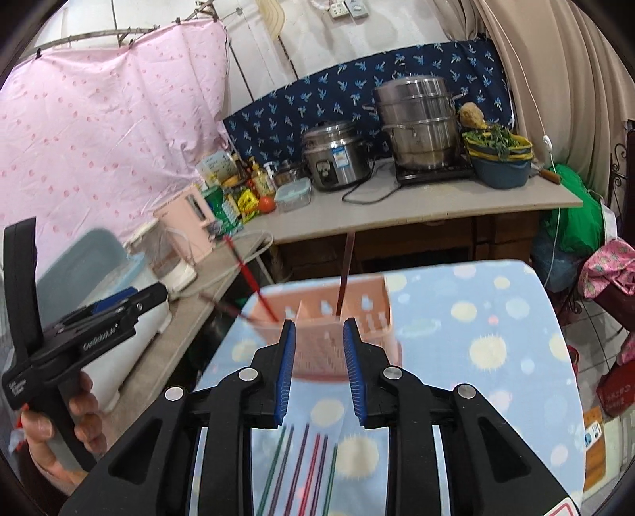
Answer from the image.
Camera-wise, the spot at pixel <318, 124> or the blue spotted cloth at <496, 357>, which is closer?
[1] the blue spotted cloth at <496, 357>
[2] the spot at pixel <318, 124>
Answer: [1] the blue spotted cloth at <496, 357>
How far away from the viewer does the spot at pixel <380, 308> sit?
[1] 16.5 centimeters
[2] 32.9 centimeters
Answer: [2] 32.9 centimeters
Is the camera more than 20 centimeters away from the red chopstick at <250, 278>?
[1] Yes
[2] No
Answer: [1] Yes
